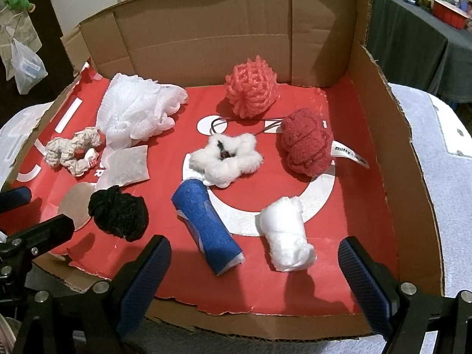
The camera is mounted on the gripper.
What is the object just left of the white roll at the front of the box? It is a blue roll, like a rolled-up bandage or wrap.
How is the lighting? Bright enough to see clearly
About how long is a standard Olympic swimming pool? 50 metres
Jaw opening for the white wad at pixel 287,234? 2.6 cm
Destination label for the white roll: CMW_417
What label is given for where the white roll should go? The white roll should go to CMW_417.
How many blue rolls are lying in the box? One
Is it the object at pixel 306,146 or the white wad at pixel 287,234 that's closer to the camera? the white wad
